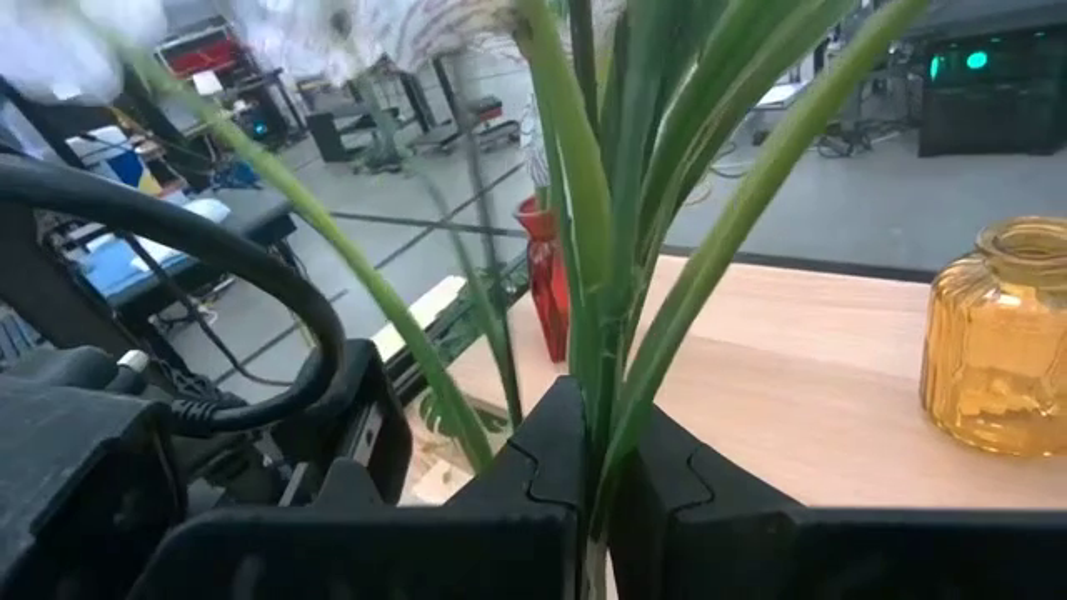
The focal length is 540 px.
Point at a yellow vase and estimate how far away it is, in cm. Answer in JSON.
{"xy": [994, 355], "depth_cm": 22.0}
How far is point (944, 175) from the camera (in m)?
2.184
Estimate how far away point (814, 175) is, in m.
2.491
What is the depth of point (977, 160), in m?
2.184
